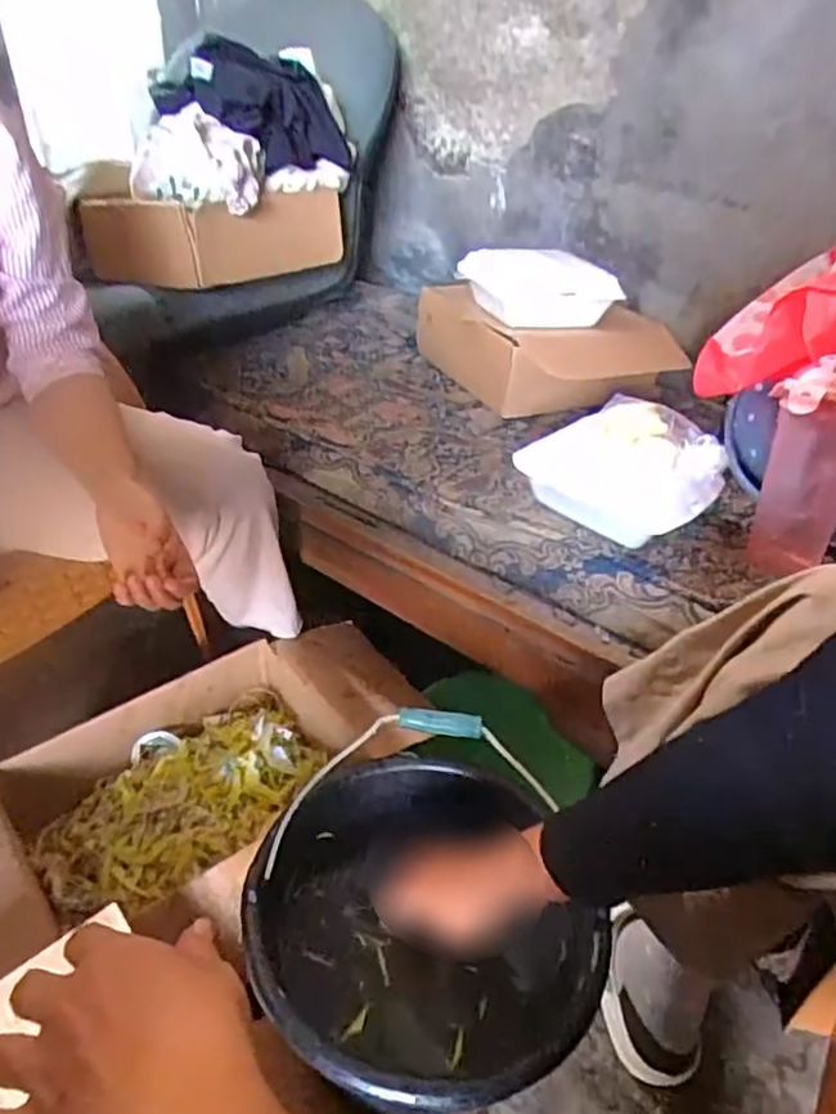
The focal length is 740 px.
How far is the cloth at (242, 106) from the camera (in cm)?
93.2
